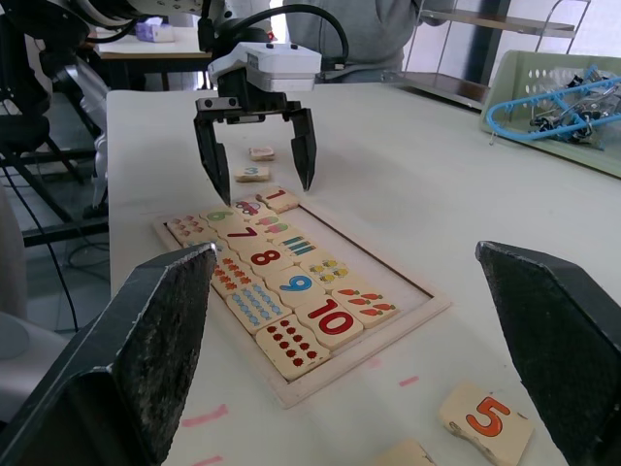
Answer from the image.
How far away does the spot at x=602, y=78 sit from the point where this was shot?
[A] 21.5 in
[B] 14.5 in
[A]
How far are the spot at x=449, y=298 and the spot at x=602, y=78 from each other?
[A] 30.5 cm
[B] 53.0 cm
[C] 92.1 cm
[B]
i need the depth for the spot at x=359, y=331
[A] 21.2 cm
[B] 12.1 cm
[A]
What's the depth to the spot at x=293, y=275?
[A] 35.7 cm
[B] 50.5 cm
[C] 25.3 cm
[C]
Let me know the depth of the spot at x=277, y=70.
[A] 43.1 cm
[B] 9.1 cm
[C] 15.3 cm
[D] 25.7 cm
[D]
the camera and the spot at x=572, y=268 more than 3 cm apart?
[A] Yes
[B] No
[A]
